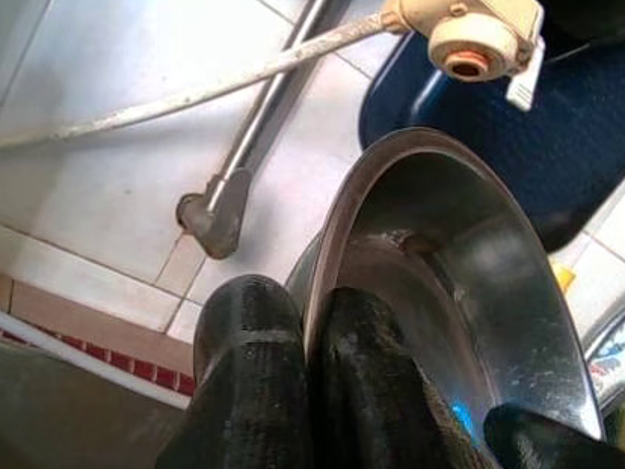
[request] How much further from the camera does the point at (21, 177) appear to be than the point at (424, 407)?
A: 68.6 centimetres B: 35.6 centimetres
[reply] B
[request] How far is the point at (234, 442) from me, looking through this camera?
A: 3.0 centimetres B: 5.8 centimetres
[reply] B
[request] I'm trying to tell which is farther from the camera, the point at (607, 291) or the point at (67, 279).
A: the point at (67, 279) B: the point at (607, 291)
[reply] B
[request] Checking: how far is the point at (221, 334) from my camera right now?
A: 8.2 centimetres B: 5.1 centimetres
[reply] A
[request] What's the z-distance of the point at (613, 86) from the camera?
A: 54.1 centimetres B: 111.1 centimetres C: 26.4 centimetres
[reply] A
